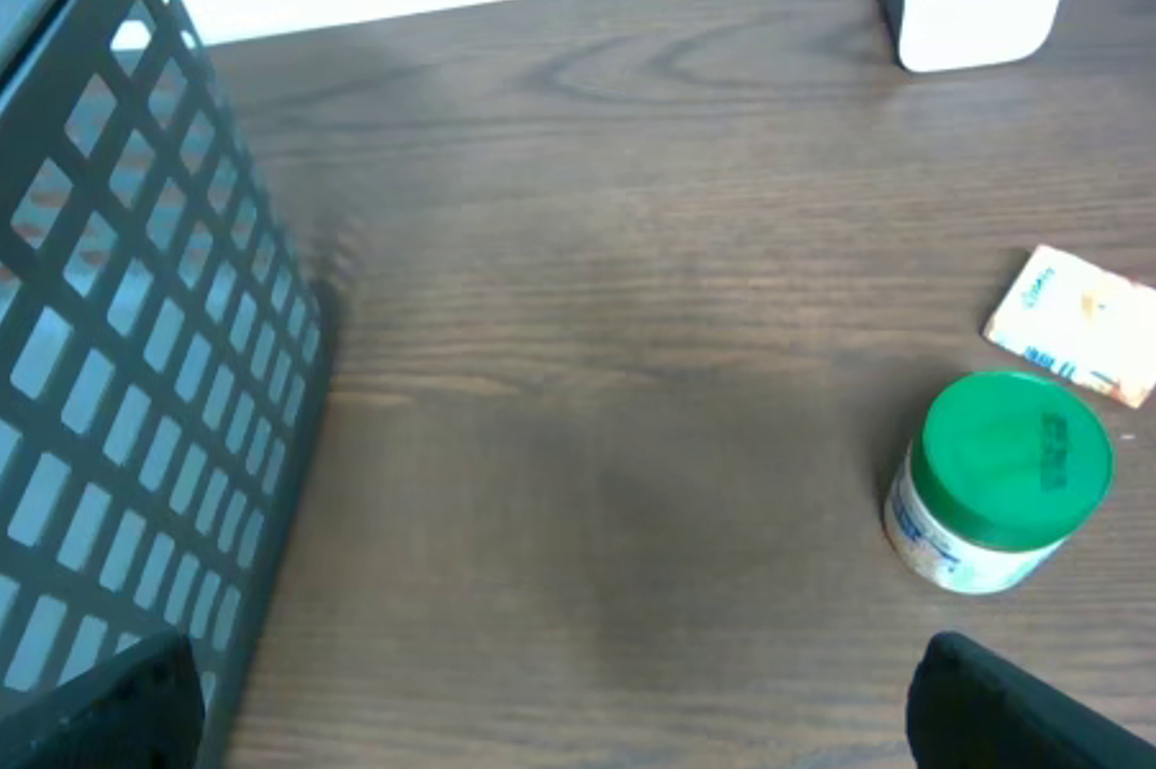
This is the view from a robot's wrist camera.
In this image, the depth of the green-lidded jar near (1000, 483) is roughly 30.3 cm.
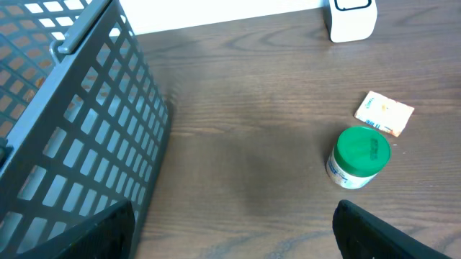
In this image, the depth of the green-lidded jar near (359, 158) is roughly 30.3 cm.
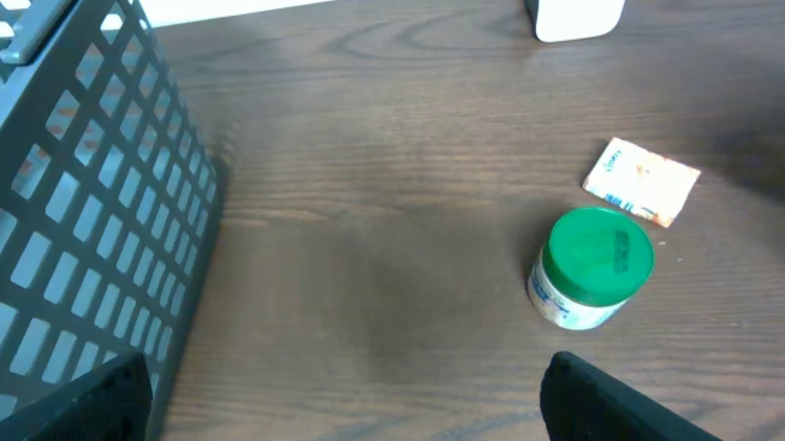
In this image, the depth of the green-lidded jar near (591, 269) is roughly 30.3 cm.
